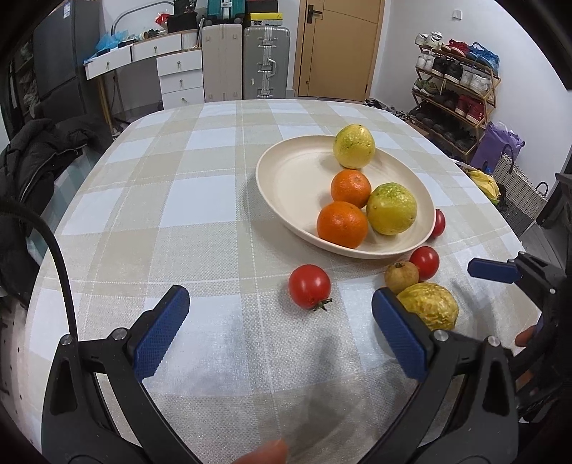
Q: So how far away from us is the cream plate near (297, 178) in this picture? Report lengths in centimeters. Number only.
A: 30.1
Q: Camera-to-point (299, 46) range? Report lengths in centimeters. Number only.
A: 197.6
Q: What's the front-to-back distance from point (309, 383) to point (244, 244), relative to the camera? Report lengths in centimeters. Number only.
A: 9.3
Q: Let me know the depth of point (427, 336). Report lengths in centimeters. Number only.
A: 6.4
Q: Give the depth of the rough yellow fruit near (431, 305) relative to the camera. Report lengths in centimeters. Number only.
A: 13.8
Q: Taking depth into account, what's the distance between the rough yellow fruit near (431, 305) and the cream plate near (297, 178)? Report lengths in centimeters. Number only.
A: 23.0
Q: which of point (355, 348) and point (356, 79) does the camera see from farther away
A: point (356, 79)
